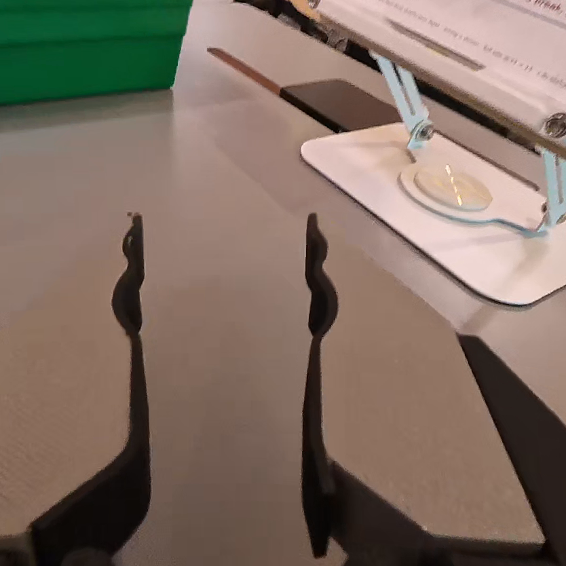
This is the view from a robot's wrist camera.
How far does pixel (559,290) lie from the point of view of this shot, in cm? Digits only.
40
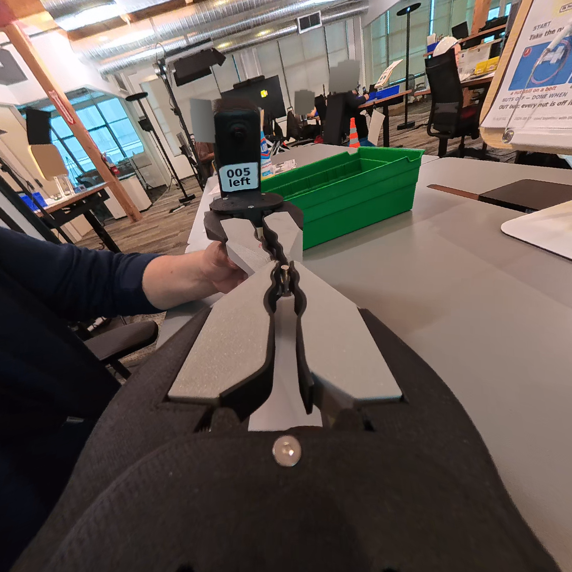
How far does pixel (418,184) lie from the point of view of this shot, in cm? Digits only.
57
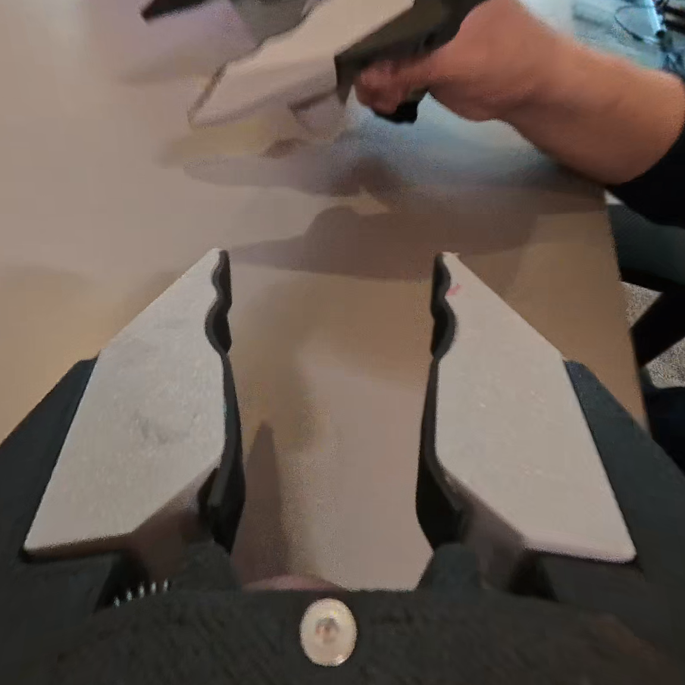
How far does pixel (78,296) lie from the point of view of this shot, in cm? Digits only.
21
